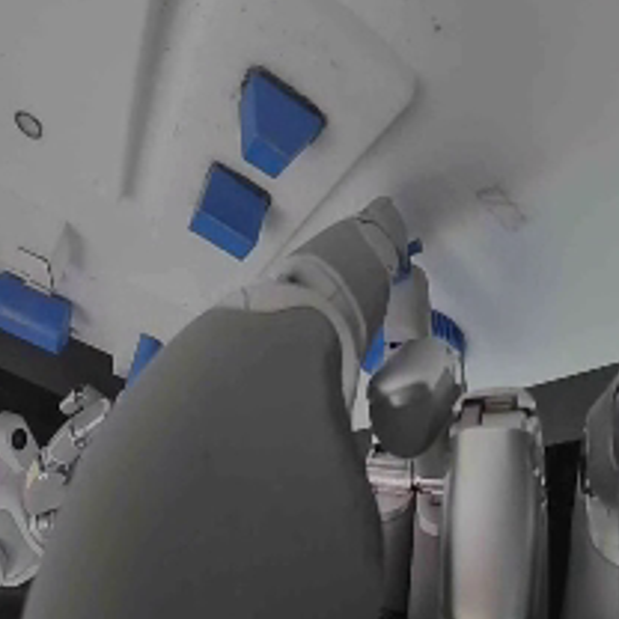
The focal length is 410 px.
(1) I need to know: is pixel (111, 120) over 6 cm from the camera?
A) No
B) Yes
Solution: B
